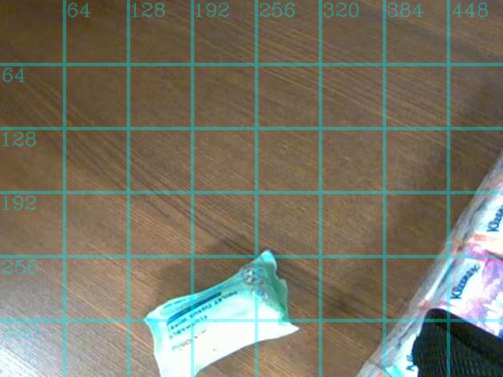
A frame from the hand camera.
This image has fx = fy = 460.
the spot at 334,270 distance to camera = 15.3 in
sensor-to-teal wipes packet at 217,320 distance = 13.3 in
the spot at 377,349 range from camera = 14.4 in
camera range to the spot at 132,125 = 17.1 in
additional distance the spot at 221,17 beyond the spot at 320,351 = 3.4 in
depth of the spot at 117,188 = 16.5 in
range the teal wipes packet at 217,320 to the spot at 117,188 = 6.4 in
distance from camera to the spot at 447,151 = 16.1 in
